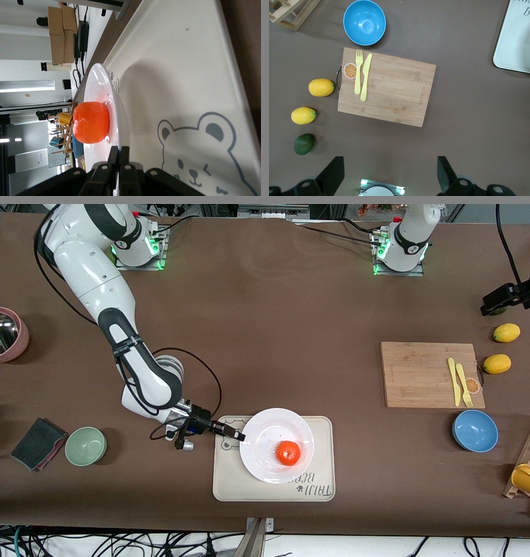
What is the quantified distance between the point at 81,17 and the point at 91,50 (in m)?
0.213

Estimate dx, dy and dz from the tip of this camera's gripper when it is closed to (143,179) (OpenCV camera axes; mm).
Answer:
(19, -3, -53)

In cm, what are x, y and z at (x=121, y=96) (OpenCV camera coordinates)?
(-2.0, -0.5, 31.5)

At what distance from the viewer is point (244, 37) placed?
0.364 feet

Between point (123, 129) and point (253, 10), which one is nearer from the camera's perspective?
point (253, 10)

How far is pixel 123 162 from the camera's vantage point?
0.421ft

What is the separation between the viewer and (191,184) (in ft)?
0.536

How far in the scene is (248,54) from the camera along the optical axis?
10.9 centimetres

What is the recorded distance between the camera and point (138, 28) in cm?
23.7

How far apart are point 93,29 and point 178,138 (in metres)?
0.451

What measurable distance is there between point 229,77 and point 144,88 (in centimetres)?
12.9

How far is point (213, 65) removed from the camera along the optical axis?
0.430 ft

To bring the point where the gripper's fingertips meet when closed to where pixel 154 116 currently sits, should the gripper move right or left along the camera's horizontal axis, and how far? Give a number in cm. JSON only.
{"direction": "right", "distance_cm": 4.2}

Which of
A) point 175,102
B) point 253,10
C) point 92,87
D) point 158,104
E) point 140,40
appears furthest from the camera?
point 92,87

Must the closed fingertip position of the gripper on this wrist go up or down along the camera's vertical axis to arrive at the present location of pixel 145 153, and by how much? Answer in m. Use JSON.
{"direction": "down", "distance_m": 0.026}

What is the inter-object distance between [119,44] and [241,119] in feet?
0.779

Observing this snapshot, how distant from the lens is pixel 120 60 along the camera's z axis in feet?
1.009

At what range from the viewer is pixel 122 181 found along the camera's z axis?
0.318 feet

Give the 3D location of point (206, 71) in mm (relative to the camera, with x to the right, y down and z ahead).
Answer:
(66, -24, 137)

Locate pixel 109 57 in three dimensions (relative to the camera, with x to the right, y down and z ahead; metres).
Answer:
(-0.048, -0.090, 0.340)

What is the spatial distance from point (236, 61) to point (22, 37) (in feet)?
9.283

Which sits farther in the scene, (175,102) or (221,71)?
(175,102)

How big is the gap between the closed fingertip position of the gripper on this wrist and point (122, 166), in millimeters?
46

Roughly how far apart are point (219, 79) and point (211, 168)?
7.8 centimetres

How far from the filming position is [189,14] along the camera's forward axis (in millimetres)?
151

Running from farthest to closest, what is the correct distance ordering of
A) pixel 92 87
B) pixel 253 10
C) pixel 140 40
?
pixel 92 87, pixel 140 40, pixel 253 10

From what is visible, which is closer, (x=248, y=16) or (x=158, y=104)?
(x=248, y=16)
